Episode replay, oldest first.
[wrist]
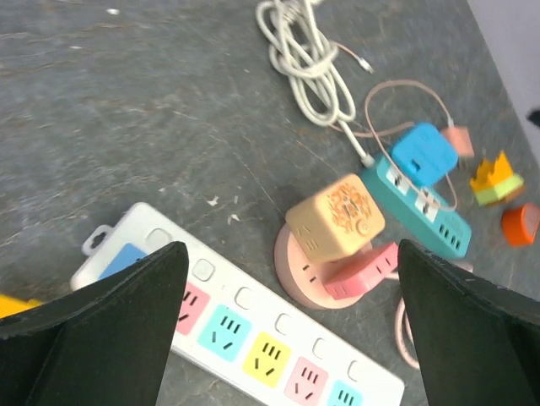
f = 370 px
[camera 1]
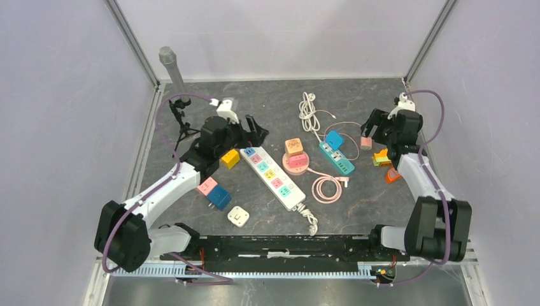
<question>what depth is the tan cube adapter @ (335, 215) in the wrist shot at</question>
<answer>29.0 cm</answer>
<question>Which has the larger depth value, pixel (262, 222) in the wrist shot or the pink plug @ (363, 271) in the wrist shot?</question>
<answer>Pixel (262, 222) in the wrist shot</answer>
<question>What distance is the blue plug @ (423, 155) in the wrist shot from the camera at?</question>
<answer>39.5 cm</answer>
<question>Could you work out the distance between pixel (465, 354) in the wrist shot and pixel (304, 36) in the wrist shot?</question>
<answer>41.2 cm</answer>
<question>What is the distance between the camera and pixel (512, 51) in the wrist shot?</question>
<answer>65.1 cm</answer>
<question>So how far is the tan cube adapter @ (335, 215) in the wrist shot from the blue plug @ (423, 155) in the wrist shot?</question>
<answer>17.1 cm</answer>
